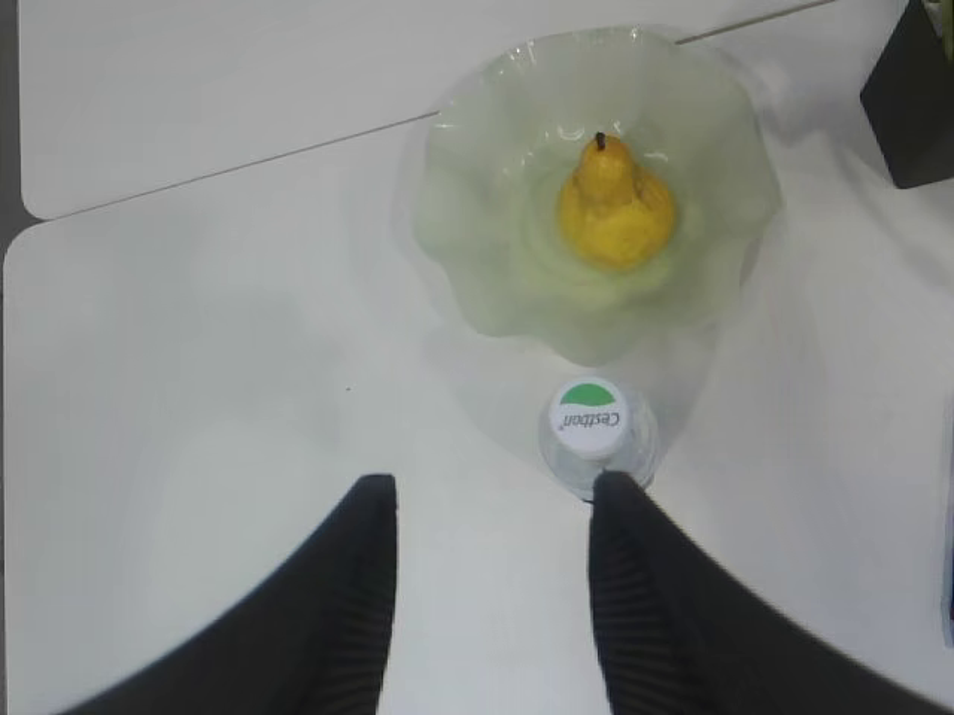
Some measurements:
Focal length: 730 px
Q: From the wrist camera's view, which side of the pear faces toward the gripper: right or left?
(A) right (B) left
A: B
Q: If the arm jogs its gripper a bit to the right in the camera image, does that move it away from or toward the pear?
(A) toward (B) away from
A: A
